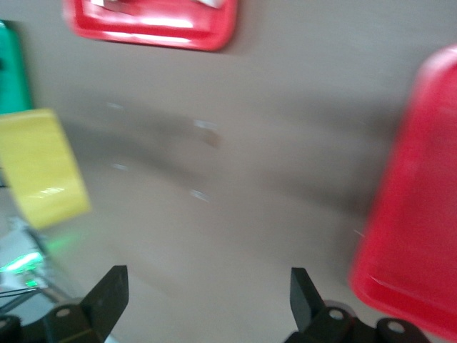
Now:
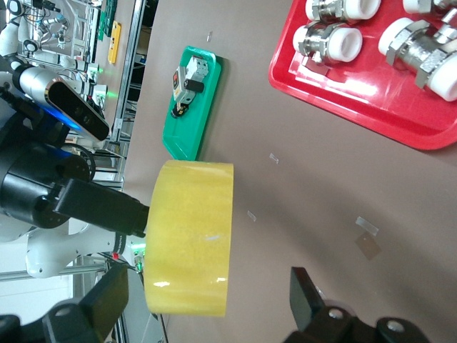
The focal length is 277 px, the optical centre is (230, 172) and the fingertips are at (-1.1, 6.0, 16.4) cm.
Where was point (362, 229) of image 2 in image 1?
[203, 128]
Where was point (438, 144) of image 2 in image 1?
[220, 42]
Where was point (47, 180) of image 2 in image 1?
out of view
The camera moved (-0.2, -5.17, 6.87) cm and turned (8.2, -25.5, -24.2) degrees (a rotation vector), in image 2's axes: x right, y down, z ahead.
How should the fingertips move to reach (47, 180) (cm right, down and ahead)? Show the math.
In image 1: out of view, so can't triangulate
Estimated depth ≈ 19.3 cm
Right of the camera ≈ -12.9 cm
Down from the camera ≈ 0.5 cm
From the fingertips = (right, down, depth) − fingertips = (-12.9, 0.5, 19.3) − (-1.1, 6.0, 16.4) = (-11.8, -5.5, 2.9) cm
Between the fingers? no
